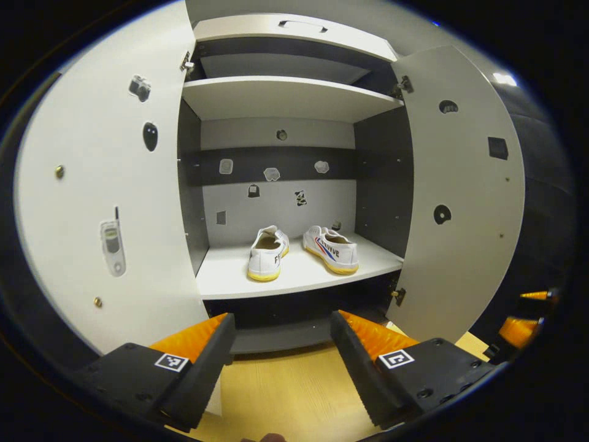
the depth at point 326,176 (m)? Leave out the unit.
=> 0.591
the depth at point 242,107 (m)? Leave out the unit.
=> 0.387
the depth at point 325,99 (m)? Leave out the unit.
=> 0.359
the depth at point 296,337 (m)? Leave out the unit.
=> 0.397
the depth at point 128,302 (m)? Leave out the unit.
=> 0.101
